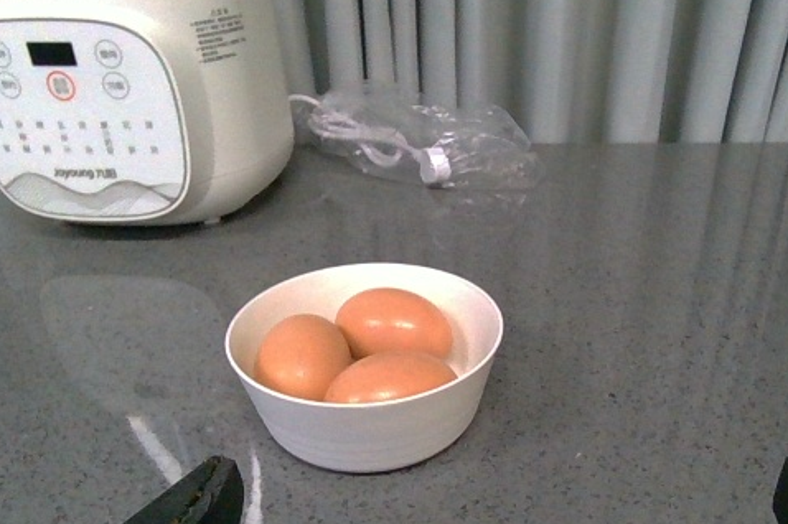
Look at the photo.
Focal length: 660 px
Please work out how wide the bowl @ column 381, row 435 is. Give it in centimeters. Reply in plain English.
The real width of the bowl @ column 381, row 435 is roughly 10.6 centimeters.
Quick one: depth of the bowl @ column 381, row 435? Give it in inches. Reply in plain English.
From the viewpoint of this photo, the bowl @ column 381, row 435 is 9.9 inches away.
